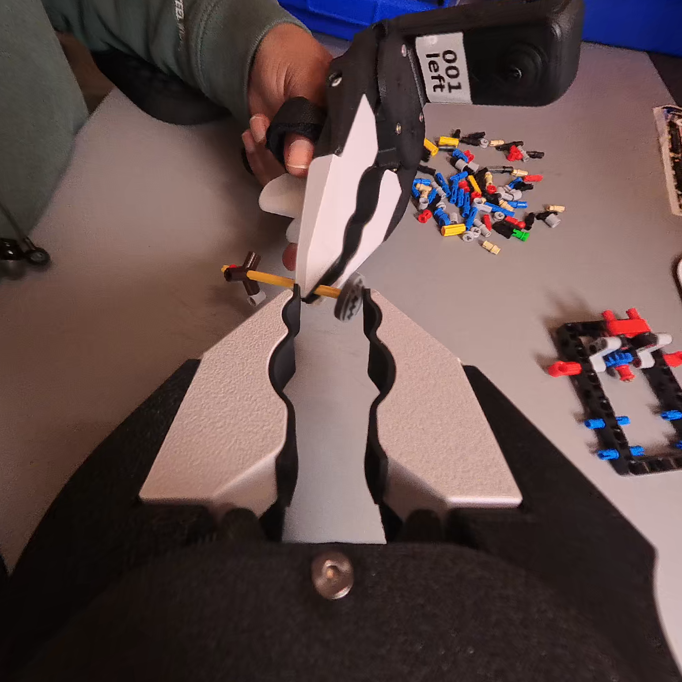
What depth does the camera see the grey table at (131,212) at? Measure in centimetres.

Approximately 25 centimetres.

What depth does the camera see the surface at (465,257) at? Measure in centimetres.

Approximately 25 centimetres.

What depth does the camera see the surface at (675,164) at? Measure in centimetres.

Approximately 32 centimetres.

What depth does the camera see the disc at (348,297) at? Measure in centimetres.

Approximately 15 centimetres.

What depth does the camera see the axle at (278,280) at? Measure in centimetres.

Approximately 18 centimetres.

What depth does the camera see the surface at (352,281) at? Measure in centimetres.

Approximately 15 centimetres.

